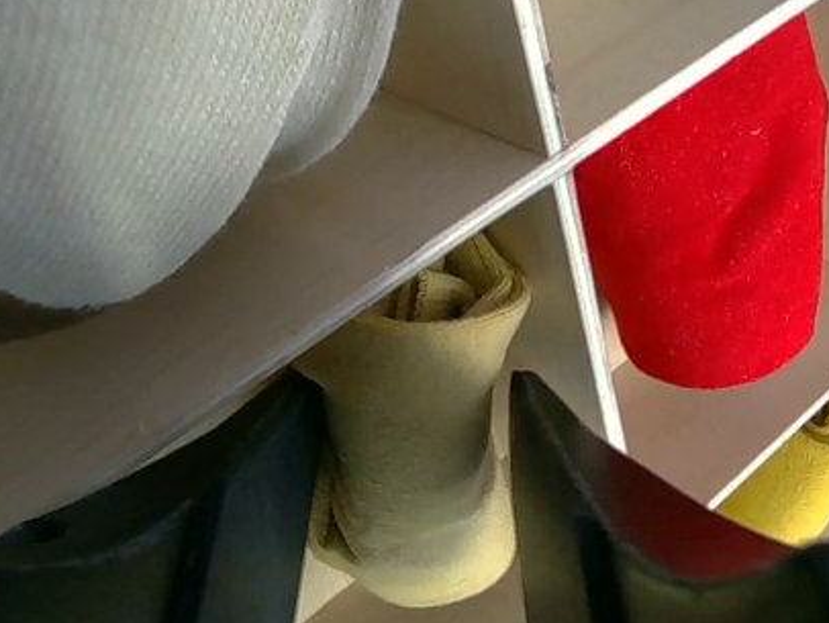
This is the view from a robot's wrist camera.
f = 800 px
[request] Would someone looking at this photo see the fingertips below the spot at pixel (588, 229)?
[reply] yes
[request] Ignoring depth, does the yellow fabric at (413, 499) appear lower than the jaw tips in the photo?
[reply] yes
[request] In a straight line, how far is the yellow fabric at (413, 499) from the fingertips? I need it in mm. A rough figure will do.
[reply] 24
